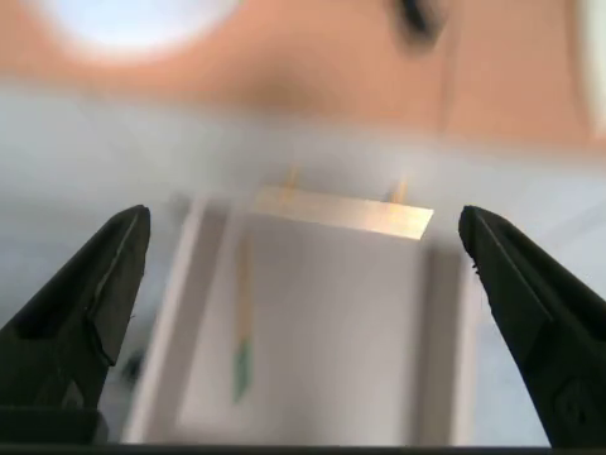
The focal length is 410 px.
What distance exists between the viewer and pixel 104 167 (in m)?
0.339

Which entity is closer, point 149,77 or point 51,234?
point 149,77

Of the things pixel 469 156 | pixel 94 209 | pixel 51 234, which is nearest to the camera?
pixel 469 156

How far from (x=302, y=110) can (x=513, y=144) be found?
124 millimetres

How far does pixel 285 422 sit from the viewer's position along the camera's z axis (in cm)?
55.6

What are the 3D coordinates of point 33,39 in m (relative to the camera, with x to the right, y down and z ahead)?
(-0.190, -0.132, 0.277)

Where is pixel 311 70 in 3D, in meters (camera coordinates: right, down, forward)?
(0.005, -0.100, 0.264)

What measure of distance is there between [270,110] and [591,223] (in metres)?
0.232

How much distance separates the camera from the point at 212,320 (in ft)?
1.934

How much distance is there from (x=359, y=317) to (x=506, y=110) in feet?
1.355

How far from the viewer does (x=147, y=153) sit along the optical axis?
303 mm

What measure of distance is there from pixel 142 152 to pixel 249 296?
0.351 m

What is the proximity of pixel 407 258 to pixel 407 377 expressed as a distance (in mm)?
167

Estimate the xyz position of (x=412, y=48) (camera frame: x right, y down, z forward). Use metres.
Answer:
(0.070, -0.115, 0.270)

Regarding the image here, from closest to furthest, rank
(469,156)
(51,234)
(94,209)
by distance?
(469,156) < (94,209) < (51,234)

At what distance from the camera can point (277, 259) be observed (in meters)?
0.615

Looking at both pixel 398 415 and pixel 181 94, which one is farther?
pixel 398 415

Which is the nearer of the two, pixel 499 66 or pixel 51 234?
pixel 499 66

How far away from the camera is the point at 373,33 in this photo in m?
0.274

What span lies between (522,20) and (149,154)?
0.272 metres

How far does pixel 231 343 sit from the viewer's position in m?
0.587

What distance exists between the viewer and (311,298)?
0.617m

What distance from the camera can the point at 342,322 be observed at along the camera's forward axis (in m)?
0.607
